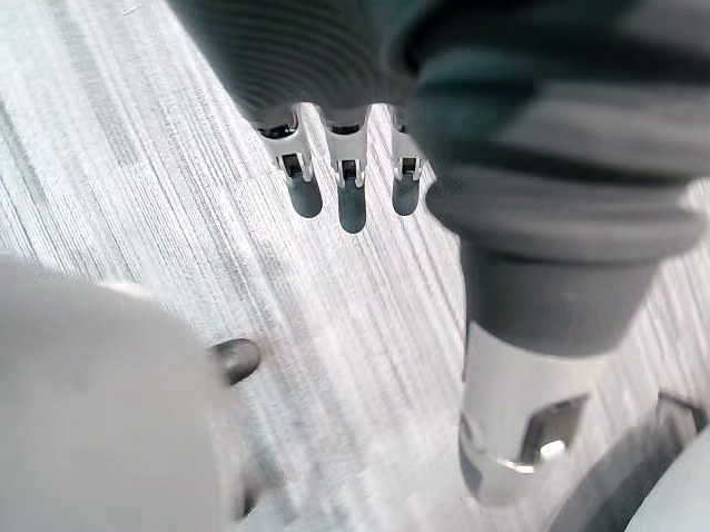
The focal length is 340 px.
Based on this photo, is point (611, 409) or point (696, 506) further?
point (611, 409)

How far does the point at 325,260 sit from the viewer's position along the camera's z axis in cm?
56.5

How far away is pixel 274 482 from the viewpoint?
0.500 meters

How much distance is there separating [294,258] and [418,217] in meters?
0.251

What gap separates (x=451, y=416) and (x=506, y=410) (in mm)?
624

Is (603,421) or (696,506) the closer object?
(696,506)

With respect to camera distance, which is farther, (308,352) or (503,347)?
(308,352)

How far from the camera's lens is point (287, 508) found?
50.2cm

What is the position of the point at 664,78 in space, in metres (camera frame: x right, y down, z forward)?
(0.038, -0.023, 0.040)

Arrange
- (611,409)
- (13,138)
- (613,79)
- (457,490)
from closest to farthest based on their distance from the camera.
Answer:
(613,79), (13,138), (457,490), (611,409)

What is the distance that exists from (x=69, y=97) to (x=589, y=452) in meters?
1.164

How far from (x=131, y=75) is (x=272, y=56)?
0.580 metres

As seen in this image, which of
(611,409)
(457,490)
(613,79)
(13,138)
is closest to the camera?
(613,79)

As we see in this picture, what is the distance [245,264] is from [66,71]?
35.1cm

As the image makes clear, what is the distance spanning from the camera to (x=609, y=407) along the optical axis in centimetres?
77.9

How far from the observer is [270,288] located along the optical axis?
0.532 metres

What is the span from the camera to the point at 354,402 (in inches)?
21.83

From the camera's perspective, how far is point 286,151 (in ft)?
0.439

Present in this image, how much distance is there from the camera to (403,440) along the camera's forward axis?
1.887ft

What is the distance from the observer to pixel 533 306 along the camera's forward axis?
0.054 meters

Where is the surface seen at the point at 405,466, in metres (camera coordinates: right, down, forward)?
(0.089, 0.350, 0.572)

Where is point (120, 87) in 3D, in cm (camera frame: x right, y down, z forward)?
(-33.3, -25.4, 49.3)

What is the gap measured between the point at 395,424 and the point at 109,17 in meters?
0.766
